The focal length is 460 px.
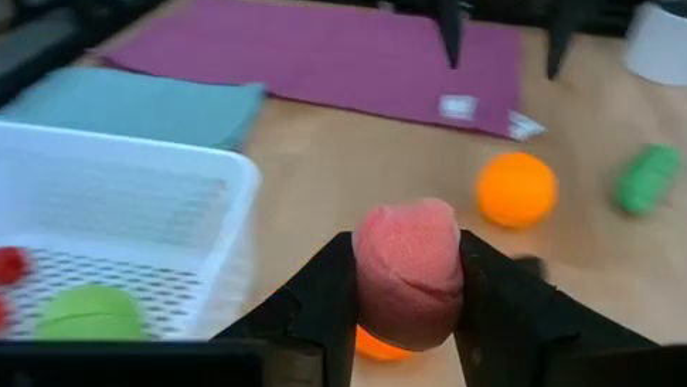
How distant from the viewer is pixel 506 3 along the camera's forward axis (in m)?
0.61

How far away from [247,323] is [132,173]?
23.7 centimetres

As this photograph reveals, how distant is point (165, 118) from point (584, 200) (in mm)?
372

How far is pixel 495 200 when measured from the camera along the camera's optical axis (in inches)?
12.50

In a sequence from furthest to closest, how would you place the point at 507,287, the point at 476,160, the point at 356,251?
1. the point at 476,160
2. the point at 356,251
3. the point at 507,287

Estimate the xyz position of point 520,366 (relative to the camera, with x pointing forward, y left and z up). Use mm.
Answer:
(64, -25, -24)

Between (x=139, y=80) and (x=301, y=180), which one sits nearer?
(x=301, y=180)

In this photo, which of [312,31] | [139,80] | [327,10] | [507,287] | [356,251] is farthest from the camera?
[327,10]

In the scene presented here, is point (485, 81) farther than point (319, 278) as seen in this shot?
Yes

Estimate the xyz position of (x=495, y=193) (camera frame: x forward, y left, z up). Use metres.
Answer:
(0.317, -0.106, 0.000)

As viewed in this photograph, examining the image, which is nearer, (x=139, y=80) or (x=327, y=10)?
(x=139, y=80)

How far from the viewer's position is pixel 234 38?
0.56 metres

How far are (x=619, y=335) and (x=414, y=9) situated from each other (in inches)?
25.17

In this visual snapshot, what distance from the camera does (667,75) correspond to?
50.5cm

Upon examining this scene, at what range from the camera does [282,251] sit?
0.31 metres

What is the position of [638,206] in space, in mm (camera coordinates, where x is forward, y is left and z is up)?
(336, -222, -10)

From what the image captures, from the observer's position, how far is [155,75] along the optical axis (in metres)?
0.49

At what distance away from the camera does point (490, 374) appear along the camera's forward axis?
2.99 inches

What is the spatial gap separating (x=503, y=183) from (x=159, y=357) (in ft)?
1.00

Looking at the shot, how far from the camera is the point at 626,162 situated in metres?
0.40

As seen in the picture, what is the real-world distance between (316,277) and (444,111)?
384mm

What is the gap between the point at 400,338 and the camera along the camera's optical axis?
9.3 centimetres

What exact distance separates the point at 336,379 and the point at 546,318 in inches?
1.34
